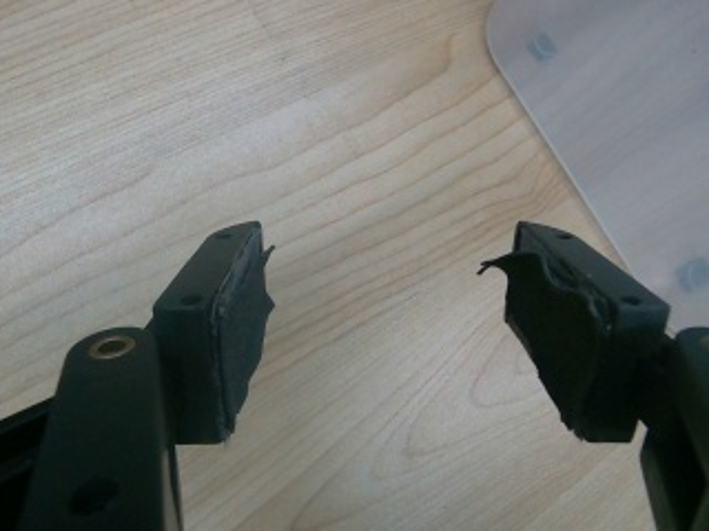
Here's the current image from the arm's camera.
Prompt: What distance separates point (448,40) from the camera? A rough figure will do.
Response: Looks like 20 cm.

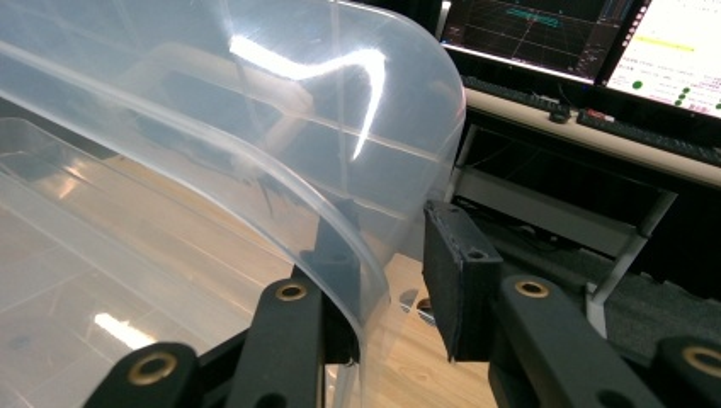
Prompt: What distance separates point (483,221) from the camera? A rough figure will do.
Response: Looks like 208 cm.

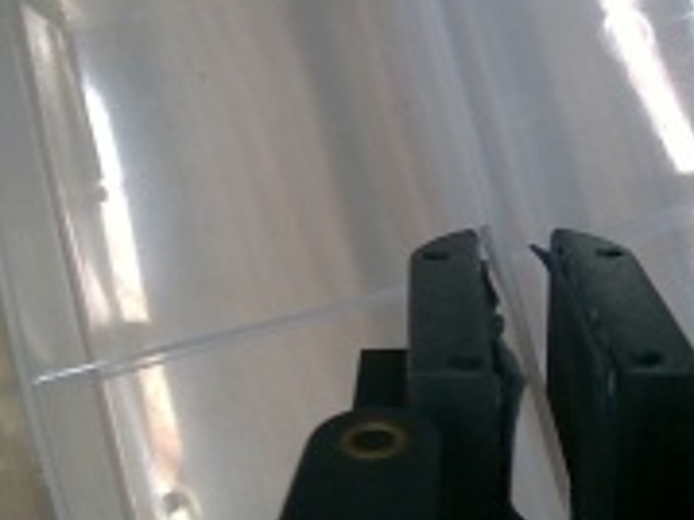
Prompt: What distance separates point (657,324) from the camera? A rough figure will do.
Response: Looks like 8 cm.

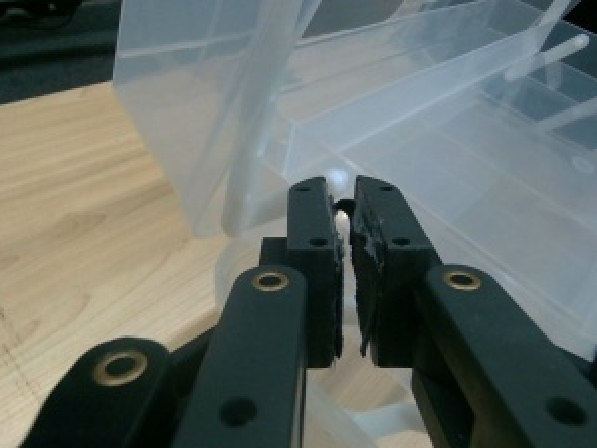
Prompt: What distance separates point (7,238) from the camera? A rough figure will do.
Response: Looks like 32 cm.

